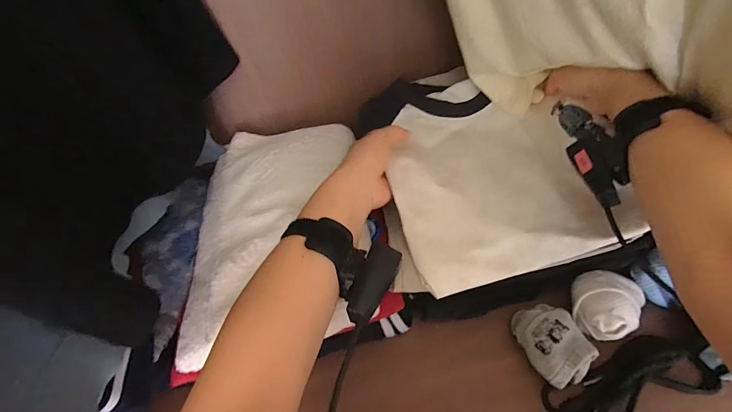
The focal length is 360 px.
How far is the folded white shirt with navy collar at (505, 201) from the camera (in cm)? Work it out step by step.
Opposite edges: (435, 76), (511, 276)
True size ≈ 26.0 cm
Apparent size = sqrt((511 - 435)^2 + (276 - 76)^2) = 214 px
Depth = focal length * true size / apparent size = 360 * 26.0 / 214 = 43.7 cm
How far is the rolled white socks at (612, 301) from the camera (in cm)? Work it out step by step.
Opposite edges: (571, 303), (645, 303)
True size ≈ 7.9 cm
Apparent size = 645 - 571 = 74 px
Depth = focal length * true size / apparent size = 360 * 7.9 / 74 = 38.4 cm
